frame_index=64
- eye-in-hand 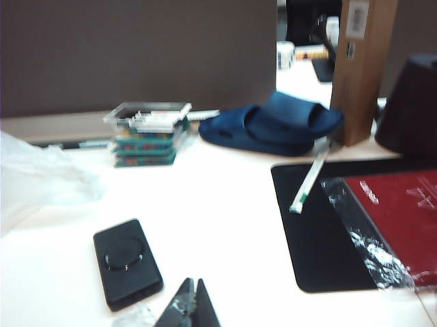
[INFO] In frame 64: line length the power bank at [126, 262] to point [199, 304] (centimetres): 36.5
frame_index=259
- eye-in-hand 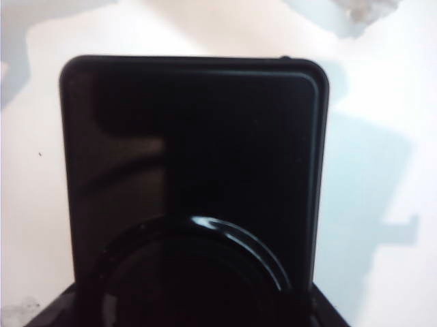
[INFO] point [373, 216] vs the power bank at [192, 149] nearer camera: power bank at [192, 149]
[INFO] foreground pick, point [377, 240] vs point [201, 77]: point [201, 77]
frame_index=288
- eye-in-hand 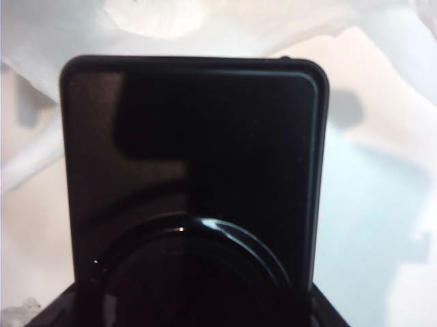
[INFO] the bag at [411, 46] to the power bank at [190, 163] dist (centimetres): 20.1
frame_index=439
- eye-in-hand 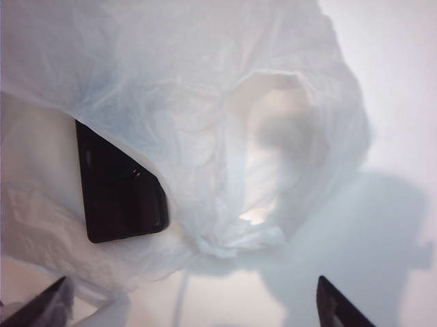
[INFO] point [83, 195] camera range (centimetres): 26.8
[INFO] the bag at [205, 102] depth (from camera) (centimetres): 26.3
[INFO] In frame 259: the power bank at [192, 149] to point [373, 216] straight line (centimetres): 16.4
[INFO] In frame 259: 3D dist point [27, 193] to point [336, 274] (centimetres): 21.6
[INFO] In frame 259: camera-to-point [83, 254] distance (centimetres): 8.4
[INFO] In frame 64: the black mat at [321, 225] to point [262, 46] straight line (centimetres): 45.9
